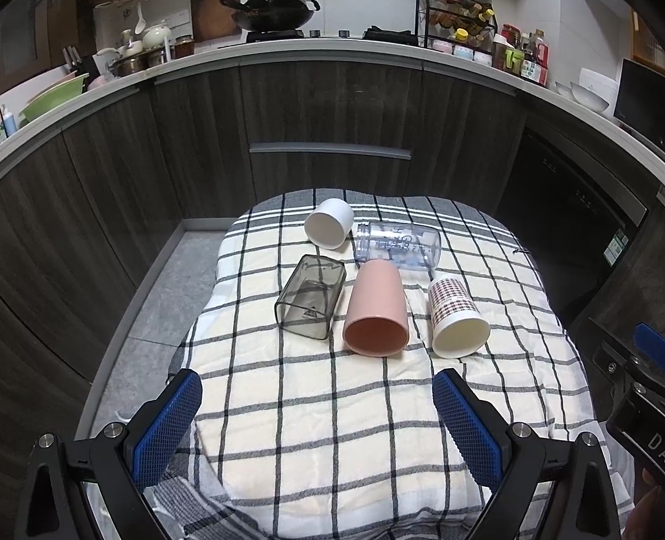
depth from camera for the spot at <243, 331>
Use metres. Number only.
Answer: 0.341
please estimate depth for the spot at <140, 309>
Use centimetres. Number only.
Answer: 92.8
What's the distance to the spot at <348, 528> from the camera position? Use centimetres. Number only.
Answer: 18.2
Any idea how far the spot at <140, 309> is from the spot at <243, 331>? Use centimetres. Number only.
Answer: 87.8
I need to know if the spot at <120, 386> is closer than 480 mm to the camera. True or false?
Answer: False
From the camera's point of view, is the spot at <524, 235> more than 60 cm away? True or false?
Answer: True
